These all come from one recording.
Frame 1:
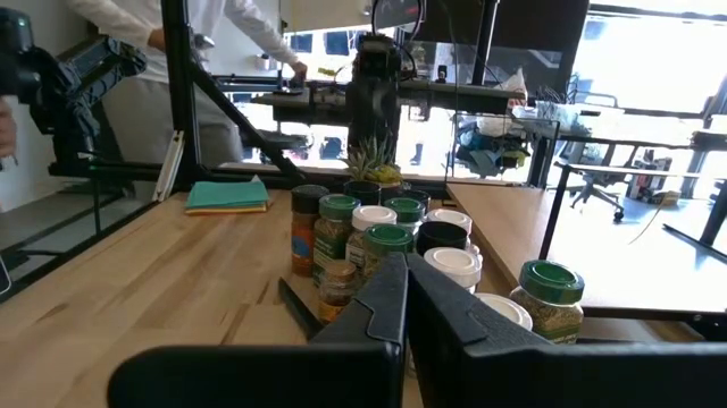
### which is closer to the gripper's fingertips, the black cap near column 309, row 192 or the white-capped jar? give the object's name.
white-capped jar

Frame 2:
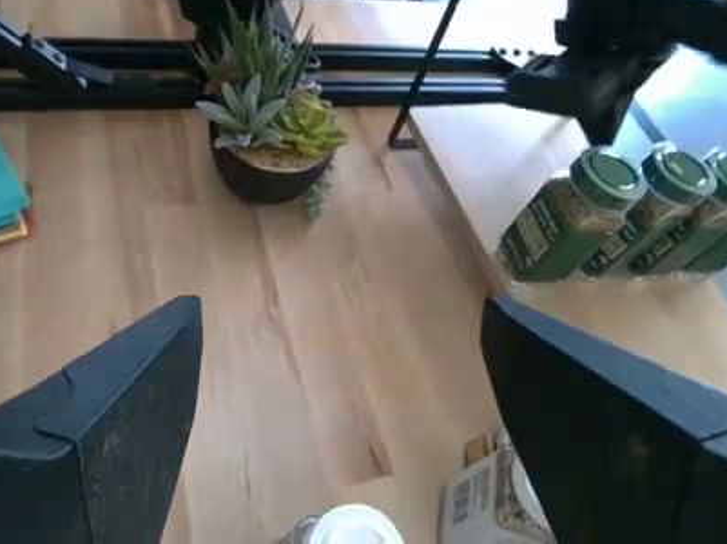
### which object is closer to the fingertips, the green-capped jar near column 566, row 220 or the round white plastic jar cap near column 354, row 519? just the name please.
round white plastic jar cap

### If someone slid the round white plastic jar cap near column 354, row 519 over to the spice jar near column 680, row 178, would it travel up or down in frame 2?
up

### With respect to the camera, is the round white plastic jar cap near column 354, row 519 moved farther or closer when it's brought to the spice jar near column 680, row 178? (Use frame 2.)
farther

